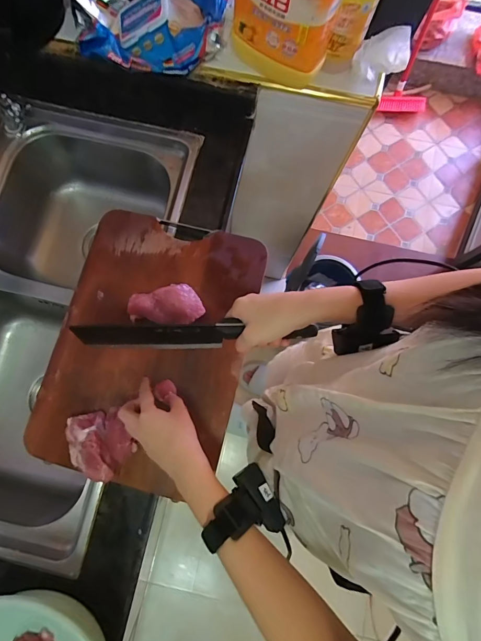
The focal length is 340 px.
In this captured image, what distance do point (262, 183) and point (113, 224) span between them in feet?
1.485

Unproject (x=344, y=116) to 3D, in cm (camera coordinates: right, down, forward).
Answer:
(18.0, -35.8, 62.4)

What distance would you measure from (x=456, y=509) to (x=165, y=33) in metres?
0.691

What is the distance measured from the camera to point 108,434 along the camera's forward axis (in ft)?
1.472

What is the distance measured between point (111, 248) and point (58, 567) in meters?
0.464

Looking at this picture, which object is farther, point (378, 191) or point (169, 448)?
point (378, 191)

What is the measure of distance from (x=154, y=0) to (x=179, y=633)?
5.151 feet

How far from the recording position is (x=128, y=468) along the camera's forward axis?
45.8cm

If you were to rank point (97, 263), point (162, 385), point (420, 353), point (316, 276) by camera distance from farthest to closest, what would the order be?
point (316, 276) > point (97, 263) > point (162, 385) > point (420, 353)

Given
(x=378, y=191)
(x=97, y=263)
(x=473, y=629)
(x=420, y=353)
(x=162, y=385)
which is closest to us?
(x=473, y=629)

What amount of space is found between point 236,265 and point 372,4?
0.402m

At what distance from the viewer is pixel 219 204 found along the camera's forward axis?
1.956 feet

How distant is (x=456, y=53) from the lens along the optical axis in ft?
5.418

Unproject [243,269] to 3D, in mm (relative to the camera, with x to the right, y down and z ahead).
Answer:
(3, -79, 538)

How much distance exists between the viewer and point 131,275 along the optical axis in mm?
524

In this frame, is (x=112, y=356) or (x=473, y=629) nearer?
(x=473, y=629)

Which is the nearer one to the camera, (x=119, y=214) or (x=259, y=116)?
(x=119, y=214)

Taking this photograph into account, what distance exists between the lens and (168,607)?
41.86 inches

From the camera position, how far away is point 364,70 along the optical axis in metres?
0.563

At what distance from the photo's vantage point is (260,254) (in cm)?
54.3

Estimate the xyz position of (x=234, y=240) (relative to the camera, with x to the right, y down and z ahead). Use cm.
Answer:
(-1.1, -12.7, 54.7)

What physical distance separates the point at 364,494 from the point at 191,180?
1.765 ft

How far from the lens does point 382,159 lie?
1.644 m
